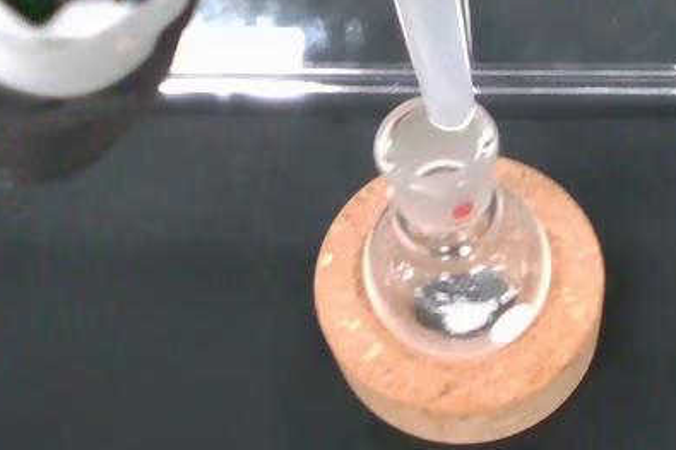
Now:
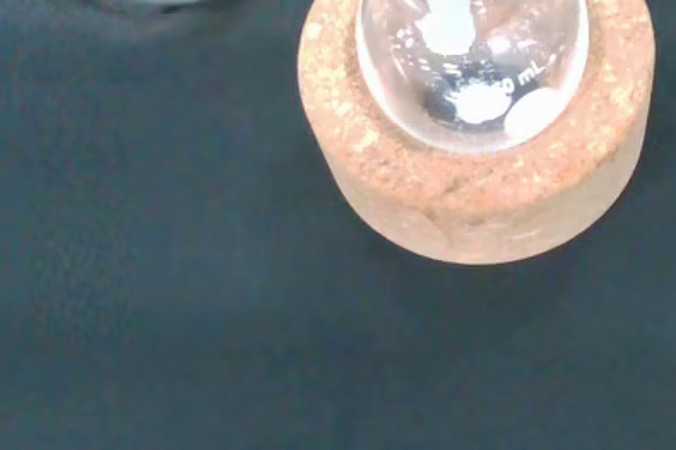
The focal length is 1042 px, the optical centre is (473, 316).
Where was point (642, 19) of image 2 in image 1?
[593, 250]
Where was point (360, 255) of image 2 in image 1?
[363, 438]
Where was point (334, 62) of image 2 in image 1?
[345, 285]
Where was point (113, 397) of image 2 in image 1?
out of view
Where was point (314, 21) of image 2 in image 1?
[326, 251]
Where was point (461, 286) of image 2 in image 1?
out of view
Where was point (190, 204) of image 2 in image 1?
[217, 396]
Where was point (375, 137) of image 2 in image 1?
[380, 349]
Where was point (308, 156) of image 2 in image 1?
[318, 353]
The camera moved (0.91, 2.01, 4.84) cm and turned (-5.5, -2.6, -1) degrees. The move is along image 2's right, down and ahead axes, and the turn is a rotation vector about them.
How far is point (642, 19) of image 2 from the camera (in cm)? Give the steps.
In image 1: (593, 250)
Lens distortion: small
Corrected for the turn = (593, 250) rotated by (5.5, 2.6, 1) degrees = (645, 150)
Disparity in y = 150 - 19 = 131 px
Pixels from centre = 150 - 316 = -166 px
Depth = (focal length × move down - pixels from centre × move ahead) / disparity = (1042 × 2.01 - (-166) × 4.84) / 131 = (2094.42 - (-803.44)) / 131 = 2897.86 / 131 = 22.1 cm
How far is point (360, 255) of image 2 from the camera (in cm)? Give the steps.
In image 1: (363, 438)
Lens distortion: small
Corrected for the turn = (363, 438) rotated by (5.5, 2.6, 1) degrees = (410, 336)
Disparity in y = 336 - 255 = 81 px
Pixels from centre = 336 - 316 = 20 px
Depth = (focal length × move down - pixels from centre × move ahead) / disparity = (1042 × 2.01 - 20 × 4.84) / 81 = (2094.42 - 96.8) / 81 = 1997.62 / 81 = 24.7 cm
